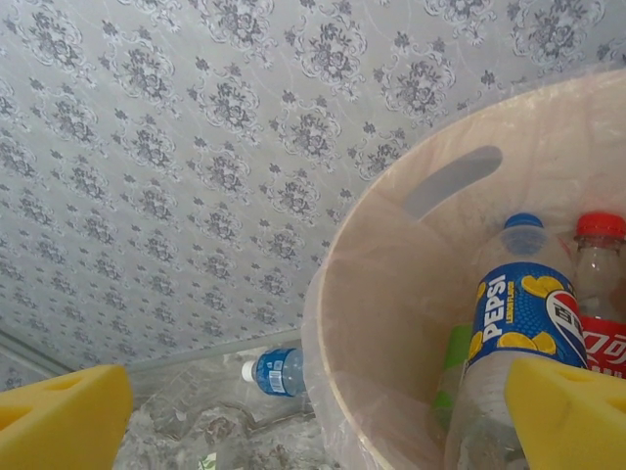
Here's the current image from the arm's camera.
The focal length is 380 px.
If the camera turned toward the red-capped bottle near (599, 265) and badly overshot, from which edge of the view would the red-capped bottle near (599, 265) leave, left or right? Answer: Left.
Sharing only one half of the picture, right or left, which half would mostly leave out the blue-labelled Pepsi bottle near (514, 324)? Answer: Left.
